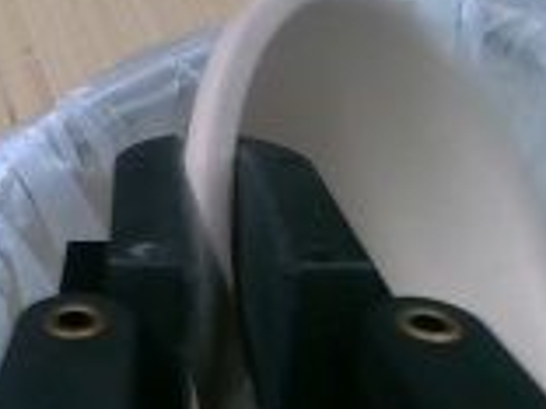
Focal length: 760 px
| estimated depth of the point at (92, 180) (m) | 0.195 |
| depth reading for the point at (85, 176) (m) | 0.193 |
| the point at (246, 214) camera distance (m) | 0.096 |
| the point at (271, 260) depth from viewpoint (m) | 0.083 |
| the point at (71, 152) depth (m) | 0.188 |
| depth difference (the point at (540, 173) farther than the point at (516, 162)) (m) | 0.055 |
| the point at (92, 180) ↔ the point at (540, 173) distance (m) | 0.142 |
